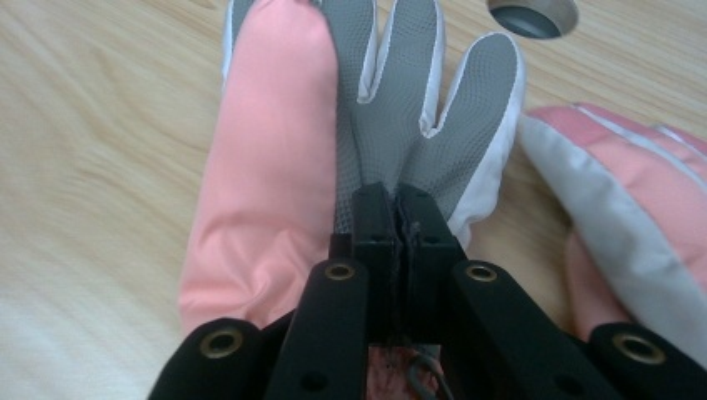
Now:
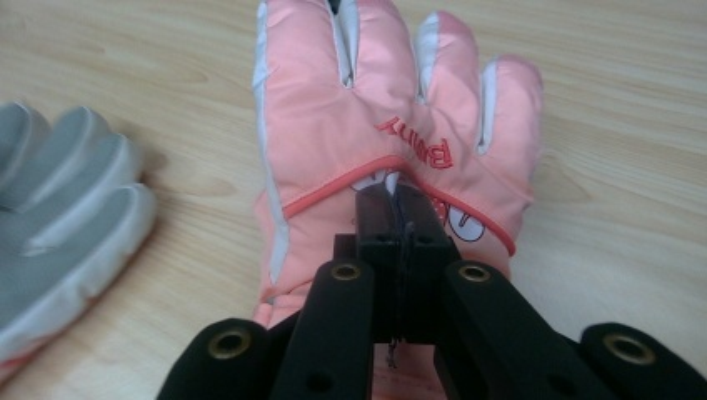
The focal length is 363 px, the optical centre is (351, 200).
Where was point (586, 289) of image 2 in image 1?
out of view
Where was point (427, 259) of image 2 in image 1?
on the gripper
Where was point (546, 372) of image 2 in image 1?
on the gripper
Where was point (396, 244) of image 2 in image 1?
on the gripper
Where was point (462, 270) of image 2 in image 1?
on the gripper
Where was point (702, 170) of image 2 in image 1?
out of view
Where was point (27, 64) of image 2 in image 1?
[104, 0]
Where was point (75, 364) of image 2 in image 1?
out of view
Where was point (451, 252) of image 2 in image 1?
on the gripper
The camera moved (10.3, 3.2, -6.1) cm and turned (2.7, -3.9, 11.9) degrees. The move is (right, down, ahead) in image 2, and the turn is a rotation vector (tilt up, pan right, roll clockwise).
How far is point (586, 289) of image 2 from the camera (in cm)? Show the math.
In image 1: out of view, so can't triangulate
Depth by eye ≈ 14.5 cm
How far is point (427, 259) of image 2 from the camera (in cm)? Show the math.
In image 1: it moves with the camera, so can't triangulate
Depth by eye ≈ 7.6 cm
